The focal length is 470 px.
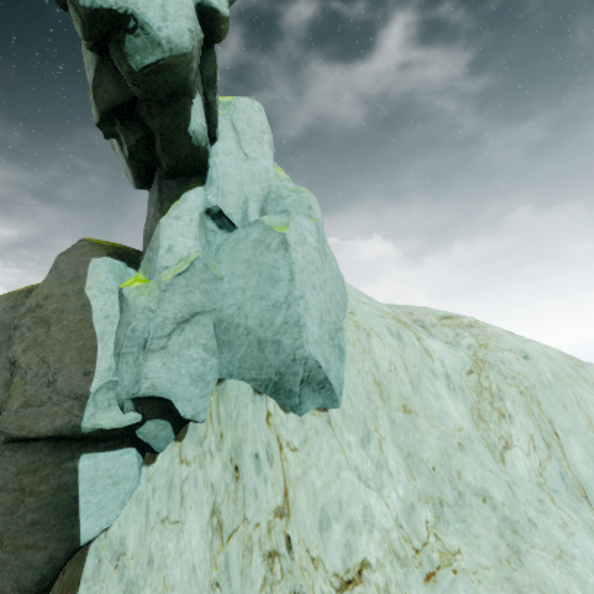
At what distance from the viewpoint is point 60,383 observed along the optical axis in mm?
14121

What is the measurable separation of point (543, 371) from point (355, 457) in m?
7.58

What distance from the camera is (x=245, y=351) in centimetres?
1455

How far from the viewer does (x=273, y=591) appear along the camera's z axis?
11927 mm

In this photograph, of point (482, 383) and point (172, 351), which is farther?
point (482, 383)

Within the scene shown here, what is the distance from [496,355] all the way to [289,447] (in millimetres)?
8254

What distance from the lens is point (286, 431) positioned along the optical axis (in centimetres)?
1405

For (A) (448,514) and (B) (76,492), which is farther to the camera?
(B) (76,492)

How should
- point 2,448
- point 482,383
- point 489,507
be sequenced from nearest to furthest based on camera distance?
1. point 489,507
2. point 2,448
3. point 482,383

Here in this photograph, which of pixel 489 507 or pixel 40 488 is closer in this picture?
pixel 489 507

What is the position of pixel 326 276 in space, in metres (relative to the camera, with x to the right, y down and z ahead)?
(0.96, -0.65, 15.61)

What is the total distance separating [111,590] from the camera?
1332 cm

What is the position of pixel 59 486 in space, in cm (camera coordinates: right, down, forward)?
(-732, 585, 1420)

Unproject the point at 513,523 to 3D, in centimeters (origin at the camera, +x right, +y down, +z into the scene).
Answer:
(590, 622, 1263)

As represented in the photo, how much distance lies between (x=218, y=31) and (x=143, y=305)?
27.4 feet

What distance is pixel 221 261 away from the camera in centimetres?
1514

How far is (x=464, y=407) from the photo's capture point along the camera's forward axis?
15.2 m

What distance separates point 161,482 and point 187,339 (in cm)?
465

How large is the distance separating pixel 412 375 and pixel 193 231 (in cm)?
853

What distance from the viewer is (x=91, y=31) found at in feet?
40.0

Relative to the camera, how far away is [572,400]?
52.2 feet

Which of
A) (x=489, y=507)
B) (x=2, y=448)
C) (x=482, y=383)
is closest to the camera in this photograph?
(x=489, y=507)

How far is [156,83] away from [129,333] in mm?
7165
